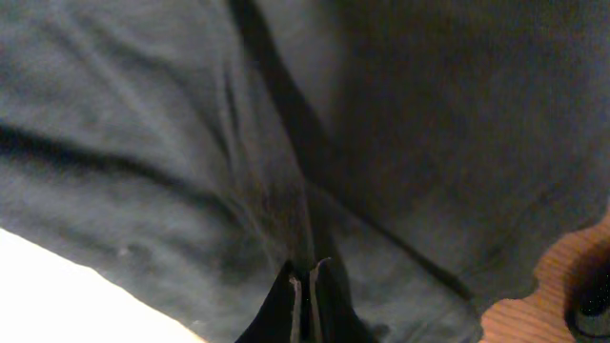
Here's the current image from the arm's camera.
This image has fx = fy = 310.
The dark garment near (412, 165) is located 6.9 cm from the end effector's fingertips.
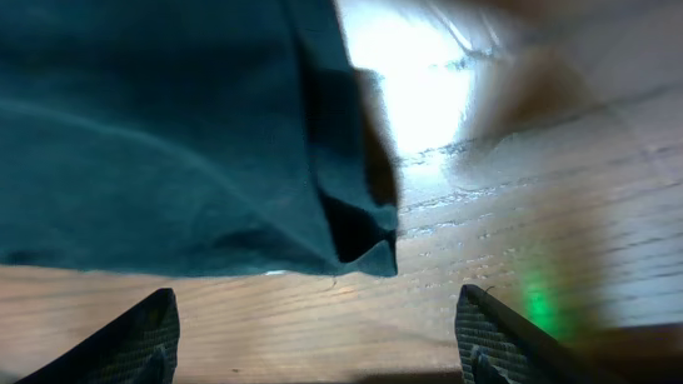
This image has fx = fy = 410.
The dark garment near (140, 118) is located 7.1 cm from the end effector's fingertips.
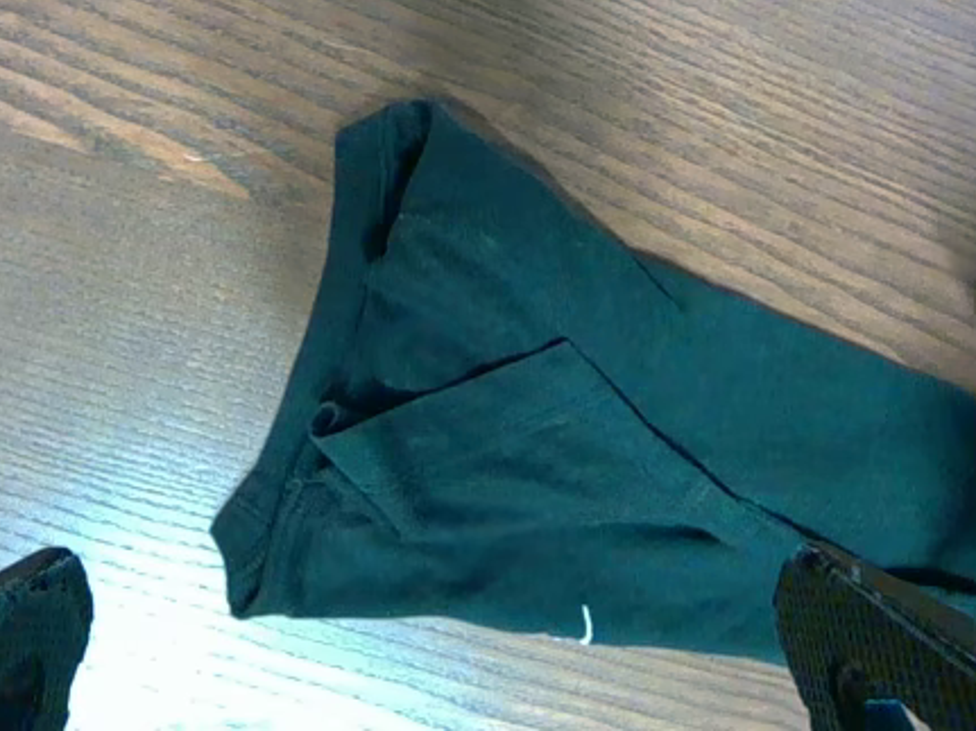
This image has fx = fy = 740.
The dark garment near (574, 435) is located 20.6 cm from the end effector's fingertips.
